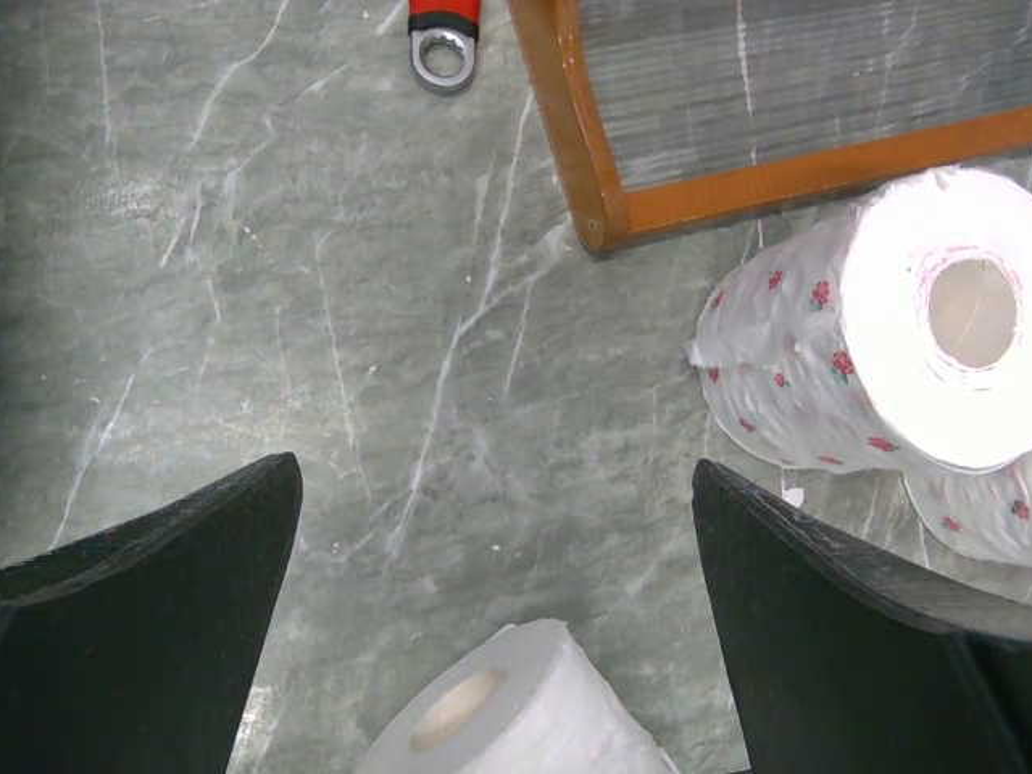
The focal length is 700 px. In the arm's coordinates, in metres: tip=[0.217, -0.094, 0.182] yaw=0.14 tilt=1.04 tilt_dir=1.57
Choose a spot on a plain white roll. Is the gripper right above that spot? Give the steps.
Plain white roll: at (892, 347)
Going straight down, the gripper lands at: (419, 480)
Gap right in the image: about 0.152 m
Gap up in the image: about 0.047 m
Image right, in the arm's axes = (cos(yaw), sin(yaw)) = (cos(0.14), sin(0.14)) = (0.990, 0.140)
Image up, in the arm's axes = (-sin(yaw), cos(yaw)) = (-0.140, 0.990)
Move = gap right * image right + gap up * image up = 0.152 * (0.990, 0.140) + 0.047 * (-0.140, 0.990) = (0.144, 0.068) m
Target = tip + move = (0.217, -0.094) + (0.144, 0.068) = (0.361, -0.026) m
Distance to move = sqrt(0.144^2 + 0.068^2) = 0.159 m
Lined up (within 0.02 m)? 0.159 >= 0.02, so no
